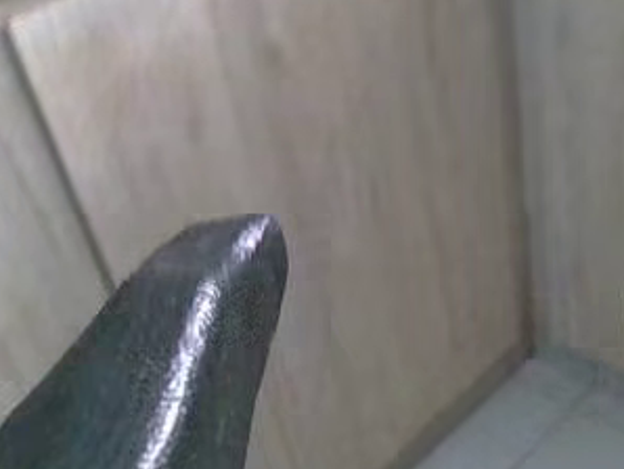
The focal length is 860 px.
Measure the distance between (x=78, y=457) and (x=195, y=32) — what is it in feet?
2.059

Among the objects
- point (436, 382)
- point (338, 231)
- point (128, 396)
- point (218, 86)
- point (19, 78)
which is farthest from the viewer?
point (436, 382)

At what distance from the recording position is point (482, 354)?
3.593 ft

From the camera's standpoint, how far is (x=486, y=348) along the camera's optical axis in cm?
109.3

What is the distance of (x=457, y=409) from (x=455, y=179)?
1.065ft

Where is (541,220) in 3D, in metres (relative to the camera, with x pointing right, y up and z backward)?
(0.283, 0.014, -1.030)

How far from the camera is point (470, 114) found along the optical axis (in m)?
0.909

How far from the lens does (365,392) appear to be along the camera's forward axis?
96.1 cm

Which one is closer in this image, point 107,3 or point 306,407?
point 107,3

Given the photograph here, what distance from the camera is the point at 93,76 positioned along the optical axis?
2.045 feet

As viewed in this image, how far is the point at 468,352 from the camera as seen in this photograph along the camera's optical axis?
1070 millimetres

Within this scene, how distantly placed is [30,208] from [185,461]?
600mm

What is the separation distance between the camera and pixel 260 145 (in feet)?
2.437

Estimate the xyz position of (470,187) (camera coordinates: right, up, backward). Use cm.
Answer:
(18.0, 5.1, -95.3)

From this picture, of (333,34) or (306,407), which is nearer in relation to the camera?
(333,34)

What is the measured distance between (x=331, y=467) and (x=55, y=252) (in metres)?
0.449

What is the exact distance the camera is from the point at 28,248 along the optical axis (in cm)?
64.5

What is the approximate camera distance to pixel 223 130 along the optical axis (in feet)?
2.333

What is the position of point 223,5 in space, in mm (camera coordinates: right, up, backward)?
(-68, 178, -669)

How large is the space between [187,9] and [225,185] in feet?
0.505

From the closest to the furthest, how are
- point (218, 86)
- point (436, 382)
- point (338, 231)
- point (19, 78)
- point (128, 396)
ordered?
point (128, 396), point (19, 78), point (218, 86), point (338, 231), point (436, 382)

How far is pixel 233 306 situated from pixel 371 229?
0.793 metres
